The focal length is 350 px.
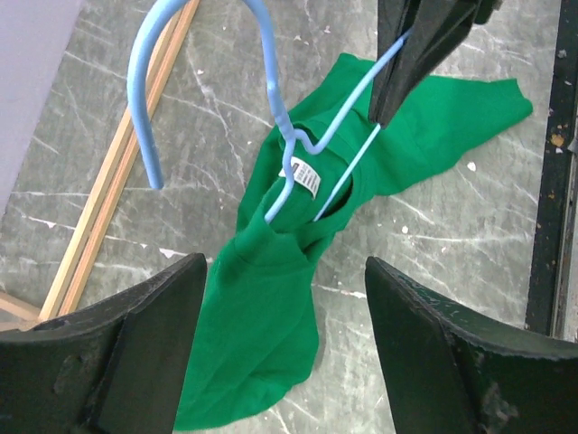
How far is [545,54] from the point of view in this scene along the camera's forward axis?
1.367 ft

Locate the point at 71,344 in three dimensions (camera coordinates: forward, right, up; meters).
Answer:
(0.063, -0.039, -0.023)

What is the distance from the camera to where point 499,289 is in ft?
1.225

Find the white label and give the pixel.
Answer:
[306,176]

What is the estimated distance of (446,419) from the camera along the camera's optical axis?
75 millimetres

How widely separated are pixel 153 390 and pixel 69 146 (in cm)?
54.2

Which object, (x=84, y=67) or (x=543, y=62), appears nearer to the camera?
(x=543, y=62)

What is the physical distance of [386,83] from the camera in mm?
201

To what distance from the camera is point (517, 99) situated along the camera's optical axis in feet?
1.314

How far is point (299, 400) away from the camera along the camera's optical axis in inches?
15.31

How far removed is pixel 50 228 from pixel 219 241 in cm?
26.1

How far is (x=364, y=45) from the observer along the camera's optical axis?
1.528 ft

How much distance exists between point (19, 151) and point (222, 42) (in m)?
0.351

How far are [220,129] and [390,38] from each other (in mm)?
331

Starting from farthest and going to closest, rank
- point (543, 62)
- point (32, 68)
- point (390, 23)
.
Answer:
point (32, 68) → point (543, 62) → point (390, 23)

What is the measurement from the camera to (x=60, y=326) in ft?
0.257

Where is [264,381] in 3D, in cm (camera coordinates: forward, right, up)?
(34.0, -2.3, -15.6)

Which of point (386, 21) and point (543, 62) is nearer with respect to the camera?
point (386, 21)
